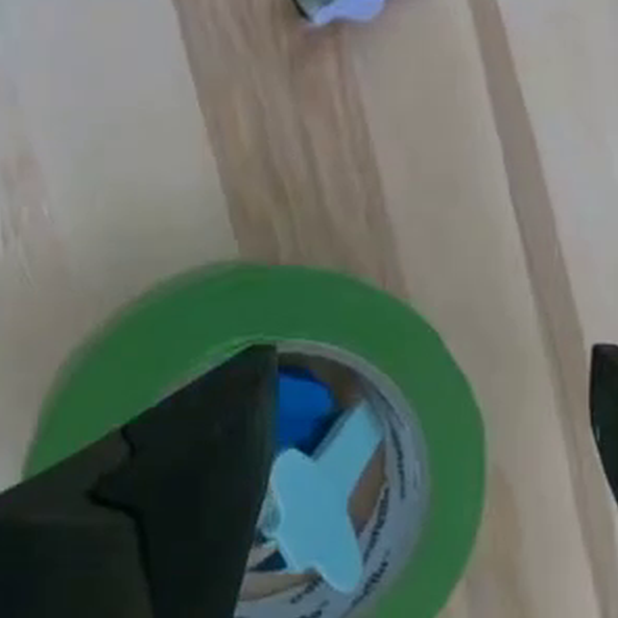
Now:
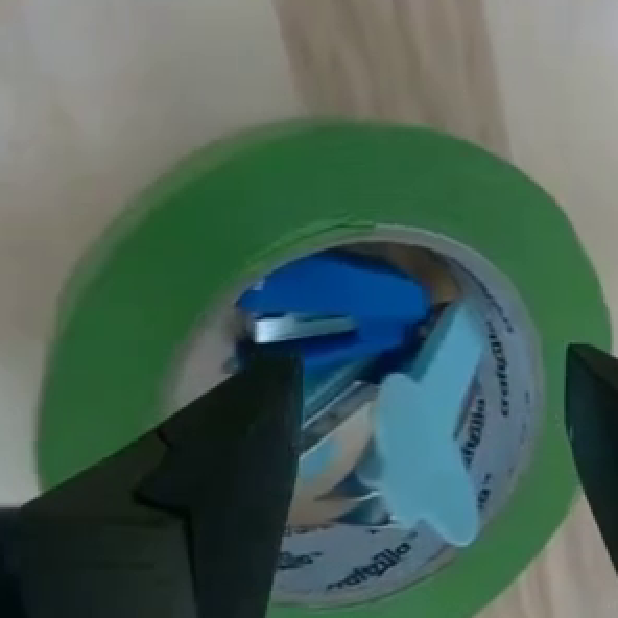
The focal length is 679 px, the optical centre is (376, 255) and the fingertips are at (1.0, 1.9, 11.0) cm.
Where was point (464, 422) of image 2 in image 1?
[371, 506]
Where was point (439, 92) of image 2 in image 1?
[347, 244]
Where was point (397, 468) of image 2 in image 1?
[290, 523]
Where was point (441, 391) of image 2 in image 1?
[337, 470]
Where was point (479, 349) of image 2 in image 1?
[376, 442]
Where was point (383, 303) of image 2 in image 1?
[296, 401]
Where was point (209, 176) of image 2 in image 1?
[164, 301]
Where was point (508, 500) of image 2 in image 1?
[403, 569]
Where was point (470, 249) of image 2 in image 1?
[365, 361]
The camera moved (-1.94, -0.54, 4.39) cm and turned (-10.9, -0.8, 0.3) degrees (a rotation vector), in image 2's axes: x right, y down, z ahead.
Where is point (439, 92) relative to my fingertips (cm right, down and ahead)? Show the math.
In image 1: (347, 244)
Lens distortion: small
Without the rotation = (347, 244) rotated by (10.9, 0.8, -0.3) degrees = (356, 113)
Disparity in x = 356 − 439 = -83 px
Pixels from centre = 356 − 376 = -20 px
Depth = (focal length × move right − pixels from centre × move ahead) / disparity = (679 × (-1.94) − (-20) × 4.39) / (-83) = (-1317.26 − (-87.8)) / (-83) = -1229.46 / (-83) = 14.8 cm
Right of the camera = (x − centre x) × depth / focal length = (439 − 376) × 14.8 / 679 = 1.4 cm
Down from the camera = (y − centre y) × depth / focal length = (92 − 255) × 14.8 / 679 = -3.6 cm
From the fingertips = (right, down, depth) − fingertips = (1.4, -3.6, 14.8) − (1.0, 1.9, 11.0) = (0.4, -5.5, 3.8) cm
Would the fingertips close on that exact spot? no
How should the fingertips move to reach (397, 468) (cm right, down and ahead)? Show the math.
In image 1: (290, 523)
Lens distortion: small
Without the rotation = (290, 523) rotated by (10.9, 0.8, -0.3) degrees = (305, 383)
Disparity in x = 305 − 397 = -92 px
Pixels from centre = 305 − 376 = -71 px
Depth = (focal length × move right − pixels from centre × move ahead) / disparity = (679 × (-1.94) − (-71) × 4.39) / (-92) = (-1317.26 − (-311.69)) / (-92) = -1005.57 / (-92) = 10.9 cm
Right of the camera = (x − centre x) × depth / focal length = (397 − 376) × 10.9 / 679 = 0.3 cm
Down from the camera = (y − centre y) × depth / focal length = (468 − 255) × 10.9 / 679 = 3.4 cm
From the fingertips = (right, down, depth) − fingertips = (0.3, 3.4, 10.9) − (1.0, 1.9, 11.0) = (-0.7, 1.5, -0.1) cm
Would the fingertips close on that exact spot? maybe
